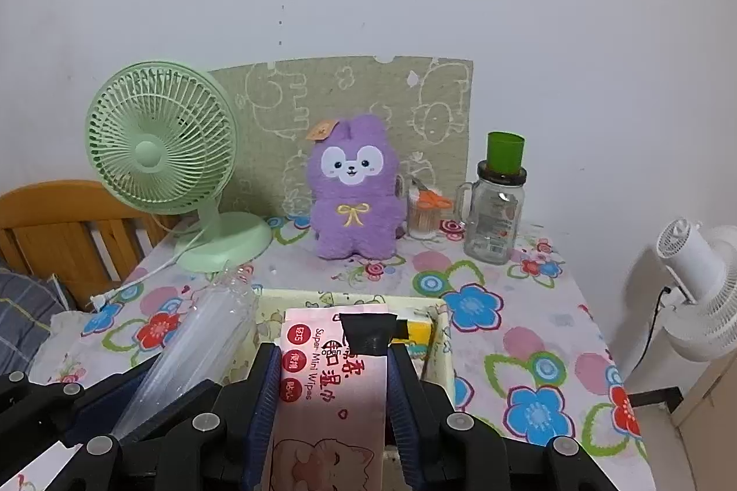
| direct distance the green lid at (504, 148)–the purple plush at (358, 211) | 219 millimeters |
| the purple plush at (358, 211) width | 119 millimeters |
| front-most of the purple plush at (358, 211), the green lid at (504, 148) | the green lid |
